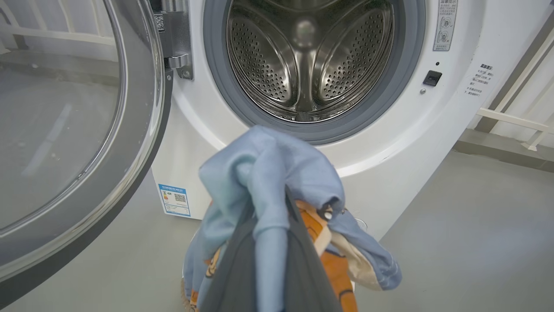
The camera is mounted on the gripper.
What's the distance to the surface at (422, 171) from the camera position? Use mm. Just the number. 408
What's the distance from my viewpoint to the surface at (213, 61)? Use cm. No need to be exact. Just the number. 33
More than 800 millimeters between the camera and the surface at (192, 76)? No
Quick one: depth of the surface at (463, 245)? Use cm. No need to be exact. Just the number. 63
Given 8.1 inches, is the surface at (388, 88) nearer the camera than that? No
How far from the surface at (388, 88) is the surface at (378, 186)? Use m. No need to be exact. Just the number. 0.20
